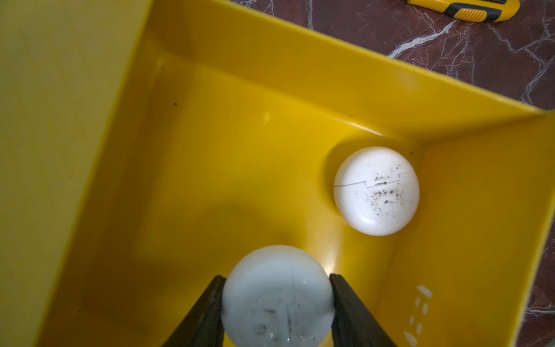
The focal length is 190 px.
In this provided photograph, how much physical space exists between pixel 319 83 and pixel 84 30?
9.7 cm

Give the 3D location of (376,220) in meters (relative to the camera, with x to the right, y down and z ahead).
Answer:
(0.055, 0.025, 0.109)

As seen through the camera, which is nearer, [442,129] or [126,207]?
[442,129]

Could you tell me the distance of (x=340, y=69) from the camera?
0.292ft

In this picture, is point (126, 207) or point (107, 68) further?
point (126, 207)

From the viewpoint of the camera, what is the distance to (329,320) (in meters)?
0.077

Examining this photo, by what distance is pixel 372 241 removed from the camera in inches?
5.01

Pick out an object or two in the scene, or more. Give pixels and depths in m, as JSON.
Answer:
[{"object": "stowed white case", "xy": [376, 190], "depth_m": 0.109}]

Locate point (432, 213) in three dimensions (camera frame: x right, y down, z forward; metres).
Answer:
(0.084, 0.021, 0.105)

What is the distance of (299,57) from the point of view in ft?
0.301

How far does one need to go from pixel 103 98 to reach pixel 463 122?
150mm

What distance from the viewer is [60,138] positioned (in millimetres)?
65

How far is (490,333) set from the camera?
0.066m

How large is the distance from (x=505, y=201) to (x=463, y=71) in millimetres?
290

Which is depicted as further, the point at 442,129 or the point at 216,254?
the point at 216,254

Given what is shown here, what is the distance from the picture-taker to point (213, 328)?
0.077 meters

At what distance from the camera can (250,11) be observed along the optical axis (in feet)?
0.252

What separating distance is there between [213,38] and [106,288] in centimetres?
16.0
